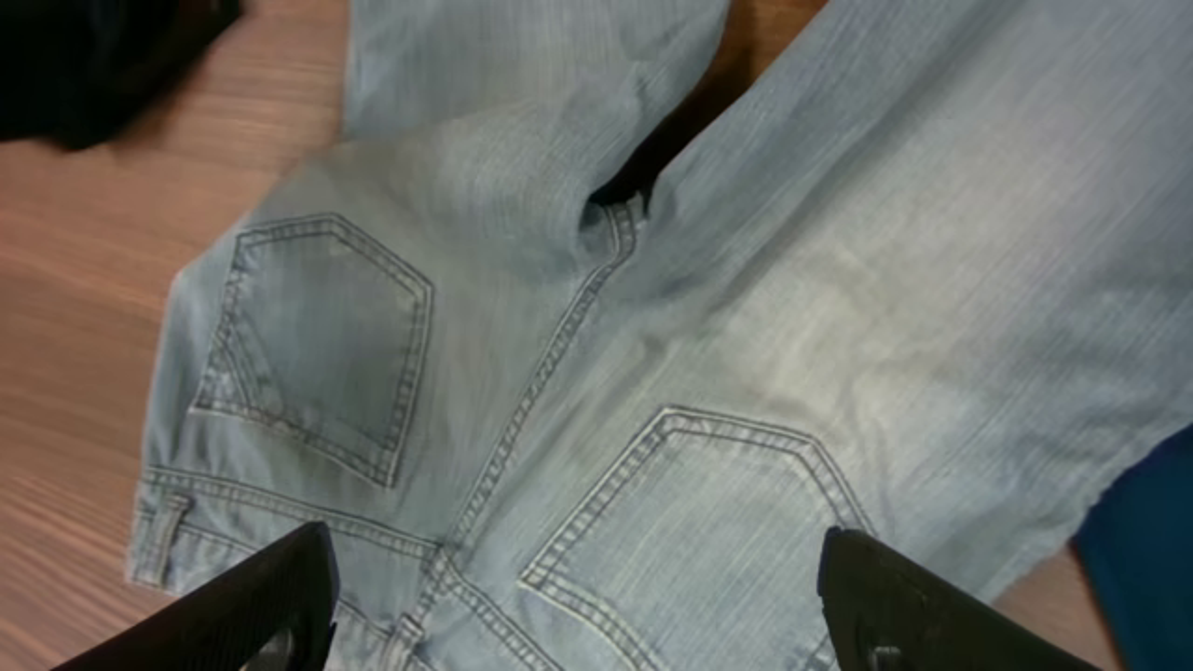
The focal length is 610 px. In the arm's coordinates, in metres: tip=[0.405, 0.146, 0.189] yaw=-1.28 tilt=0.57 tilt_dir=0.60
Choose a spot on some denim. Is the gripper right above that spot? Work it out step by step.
Denim: pixel (578, 397)
Spot straight below the gripper: (670, 451)
Error right in the picture: about -0.046 m
Error up in the picture: about 0.025 m
Picture right, in the arm's axes = (cos(yaw), sin(yaw)) = (cos(-1.28), sin(-1.28)) = (0.287, -0.958)
Picture up, in the arm's axes = (-sin(yaw), cos(yaw)) = (0.958, 0.287)
Move = error right * picture right + error up * picture up = -0.046 * (0.287, -0.958) + 0.025 * (0.958, 0.287) = (0.011, 0.051) m
Goal = tip + move = (0.405, 0.146) + (0.011, 0.051) = (0.416, 0.197) m
Length of the move = sqrt(0.011^2 + 0.051^2) = 0.052 m
Lined up (within 0.02 m)? 0.052 >= 0.02, so no
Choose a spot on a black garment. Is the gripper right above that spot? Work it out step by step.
Black garment: pixel (97, 54)
Spot straight below the gripper: (670, 451)
Error right in the picture: about -0.338 m
Error up in the picture: about 0.228 m
Picture right, in the arm's axes = (cos(yaw), sin(yaw)) = (cos(-1.28), sin(-1.28)) = (0.287, -0.958)
Picture up, in the arm's axes = (-sin(yaw), cos(yaw)) = (0.958, 0.287)
Move = error right * picture right + error up * picture up = -0.338 * (0.287, -0.958) + 0.228 * (0.958, 0.287) = (0.121, 0.389) m
Goal = tip + move = (0.405, 0.146) + (0.121, 0.389) = (0.526, 0.535) m
Length of the move = sqrt(0.121^2 + 0.389^2) = 0.407 m
Lined up (within 0.02 m)? 0.407 >= 0.02, so no
